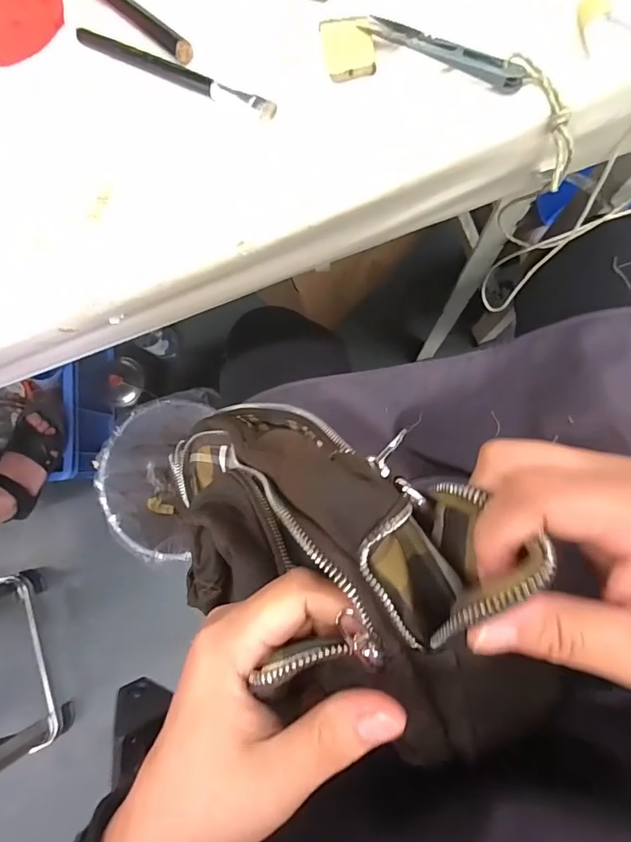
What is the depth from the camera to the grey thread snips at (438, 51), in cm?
26.4
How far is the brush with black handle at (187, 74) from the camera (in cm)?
29.3
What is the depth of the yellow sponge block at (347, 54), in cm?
27.7
